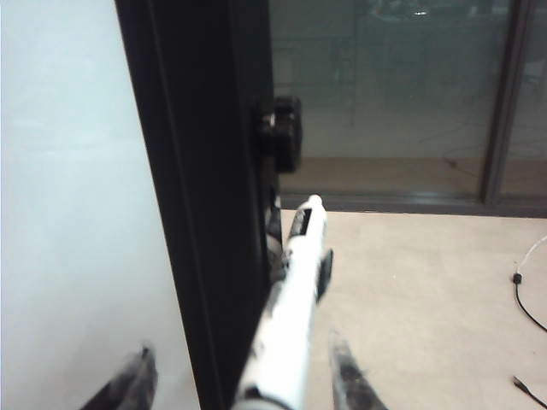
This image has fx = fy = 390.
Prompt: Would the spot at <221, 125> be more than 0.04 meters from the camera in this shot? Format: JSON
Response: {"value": true}

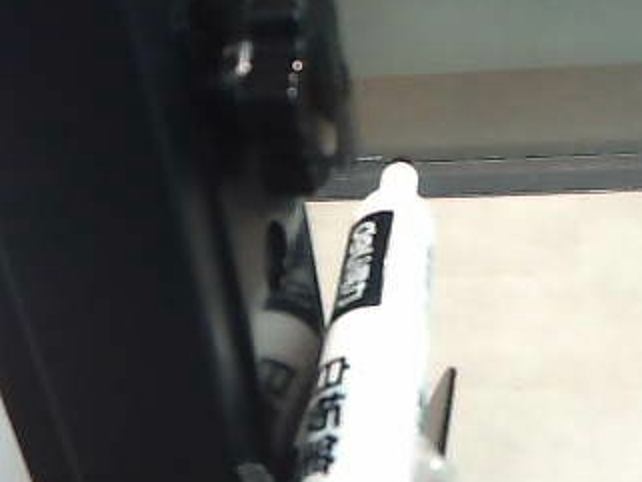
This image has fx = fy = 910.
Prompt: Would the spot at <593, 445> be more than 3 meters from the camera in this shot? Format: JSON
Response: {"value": false}

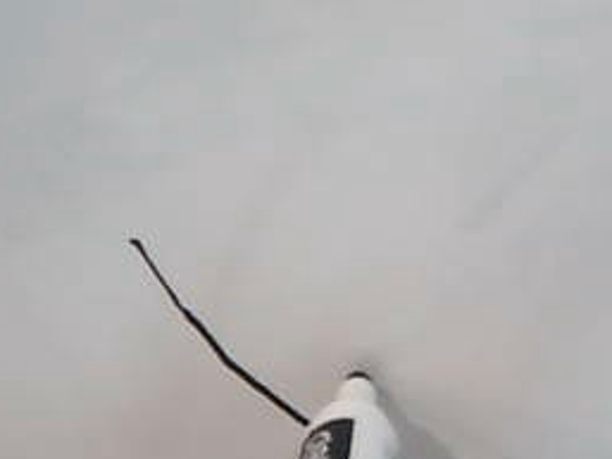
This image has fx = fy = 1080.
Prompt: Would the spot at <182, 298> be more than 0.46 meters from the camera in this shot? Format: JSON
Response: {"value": false}

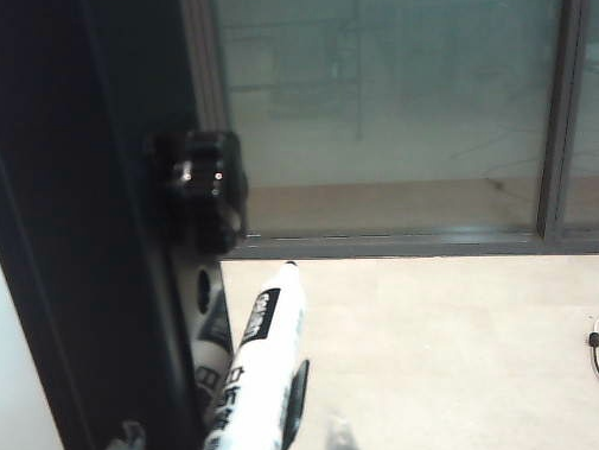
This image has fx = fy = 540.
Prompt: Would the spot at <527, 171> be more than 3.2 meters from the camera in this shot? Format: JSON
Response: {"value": false}

